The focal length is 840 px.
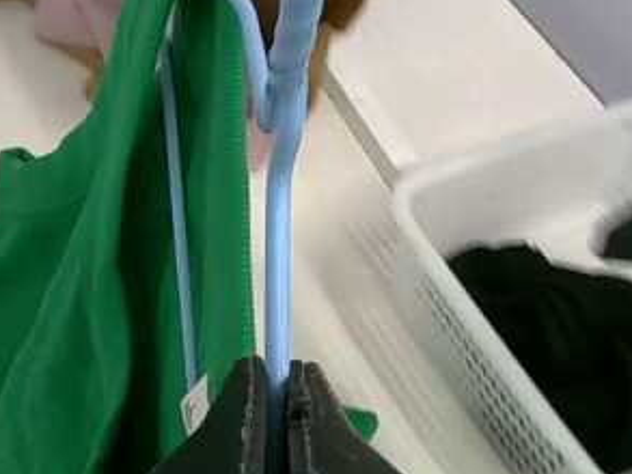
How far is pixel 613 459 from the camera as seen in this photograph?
53.9cm

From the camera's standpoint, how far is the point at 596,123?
2.292ft

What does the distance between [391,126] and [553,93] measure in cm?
23.0

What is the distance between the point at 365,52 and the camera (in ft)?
2.64

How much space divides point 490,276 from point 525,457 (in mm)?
130

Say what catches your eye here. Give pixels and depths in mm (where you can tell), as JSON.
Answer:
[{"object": "white basket", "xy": [477, 360], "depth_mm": 557}, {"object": "blue hanger", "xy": [290, 42]}]

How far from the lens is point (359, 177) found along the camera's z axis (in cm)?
70.7

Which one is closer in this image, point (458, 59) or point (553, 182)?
point (553, 182)

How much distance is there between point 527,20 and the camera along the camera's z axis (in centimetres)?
93.3

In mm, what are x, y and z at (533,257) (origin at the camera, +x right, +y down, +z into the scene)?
(155, 15, 604)

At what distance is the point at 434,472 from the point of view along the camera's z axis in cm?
57.0

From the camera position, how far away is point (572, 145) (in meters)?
0.69

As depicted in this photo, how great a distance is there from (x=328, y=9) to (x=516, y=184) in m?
0.22

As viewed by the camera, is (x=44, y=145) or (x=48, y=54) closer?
(x=44, y=145)

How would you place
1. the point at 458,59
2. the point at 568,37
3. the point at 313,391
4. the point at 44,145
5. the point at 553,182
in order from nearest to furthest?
the point at 313,391
the point at 44,145
the point at 553,182
the point at 458,59
the point at 568,37

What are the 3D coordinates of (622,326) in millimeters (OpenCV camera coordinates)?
(201, 59, 555)

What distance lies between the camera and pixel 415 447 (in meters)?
0.58

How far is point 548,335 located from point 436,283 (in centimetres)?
9.2
